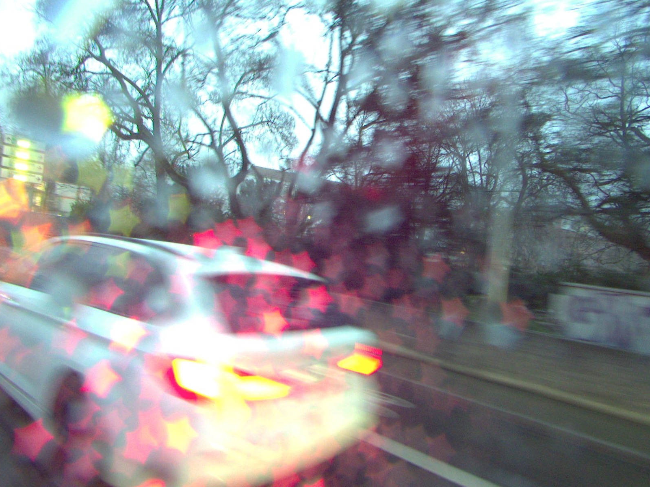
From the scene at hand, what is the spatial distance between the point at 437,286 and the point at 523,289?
19.4 ft

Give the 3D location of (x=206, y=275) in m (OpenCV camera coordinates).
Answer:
(-0.67, 0.17, 2.23)

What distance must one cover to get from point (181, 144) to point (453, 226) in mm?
9324

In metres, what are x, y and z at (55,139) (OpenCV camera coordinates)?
(-14.47, -5.36, 21.32)

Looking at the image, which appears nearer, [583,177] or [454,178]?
[583,177]

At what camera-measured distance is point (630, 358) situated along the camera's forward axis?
15.8ft

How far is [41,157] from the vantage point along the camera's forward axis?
21.2 meters

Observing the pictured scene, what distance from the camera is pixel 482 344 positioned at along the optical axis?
583 cm

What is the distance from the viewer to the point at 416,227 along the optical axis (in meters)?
9.63

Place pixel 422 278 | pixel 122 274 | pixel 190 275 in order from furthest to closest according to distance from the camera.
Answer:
pixel 422 278 > pixel 122 274 > pixel 190 275

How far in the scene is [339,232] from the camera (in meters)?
9.34

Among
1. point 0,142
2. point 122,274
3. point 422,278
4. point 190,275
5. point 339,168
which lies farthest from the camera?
point 0,142

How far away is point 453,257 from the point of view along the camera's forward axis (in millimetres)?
8823

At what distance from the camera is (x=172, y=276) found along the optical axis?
232 cm

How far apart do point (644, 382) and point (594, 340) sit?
127cm

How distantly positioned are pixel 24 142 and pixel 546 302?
24.5 m

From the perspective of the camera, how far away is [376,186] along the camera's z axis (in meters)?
8.33

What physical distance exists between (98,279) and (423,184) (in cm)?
692

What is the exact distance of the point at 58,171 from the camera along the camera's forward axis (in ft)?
70.7

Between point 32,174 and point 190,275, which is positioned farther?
point 32,174

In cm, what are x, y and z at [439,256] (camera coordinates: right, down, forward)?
(261, 29, 917)

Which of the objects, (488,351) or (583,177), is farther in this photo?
(583,177)

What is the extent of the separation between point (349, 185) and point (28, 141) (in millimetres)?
20527
